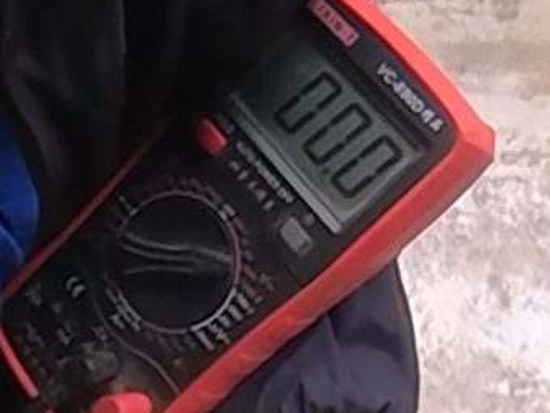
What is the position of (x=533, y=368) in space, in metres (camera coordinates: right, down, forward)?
(0.403, 0.253, 1.556)

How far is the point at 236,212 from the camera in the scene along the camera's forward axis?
333mm

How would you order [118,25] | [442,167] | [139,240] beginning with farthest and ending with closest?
[139,240], [442,167], [118,25]

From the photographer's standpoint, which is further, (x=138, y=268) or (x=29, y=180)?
(x=138, y=268)

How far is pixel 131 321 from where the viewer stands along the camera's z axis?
34.4cm

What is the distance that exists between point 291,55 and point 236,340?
0.10 m

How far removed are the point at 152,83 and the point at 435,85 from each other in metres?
0.09

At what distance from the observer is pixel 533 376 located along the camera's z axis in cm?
154.9

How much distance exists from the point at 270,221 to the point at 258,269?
0.055ft

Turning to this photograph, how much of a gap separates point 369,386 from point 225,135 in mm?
102

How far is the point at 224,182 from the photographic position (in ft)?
1.10

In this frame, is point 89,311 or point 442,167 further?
point 89,311

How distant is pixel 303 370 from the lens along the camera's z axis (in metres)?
0.34

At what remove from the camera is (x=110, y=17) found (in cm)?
26.4

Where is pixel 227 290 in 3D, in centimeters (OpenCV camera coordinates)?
(-1.6, 2.8, 33.3)

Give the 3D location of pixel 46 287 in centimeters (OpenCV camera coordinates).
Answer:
(-8.3, 2.9, 35.6)

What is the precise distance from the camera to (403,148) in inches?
12.59

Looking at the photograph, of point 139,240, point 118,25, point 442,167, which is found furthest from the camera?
point 139,240

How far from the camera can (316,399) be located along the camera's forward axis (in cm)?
34.3

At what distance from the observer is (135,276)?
343 mm

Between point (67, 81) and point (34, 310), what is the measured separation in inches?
4.62

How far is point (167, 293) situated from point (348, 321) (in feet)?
0.22

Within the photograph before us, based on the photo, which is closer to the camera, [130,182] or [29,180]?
[29,180]
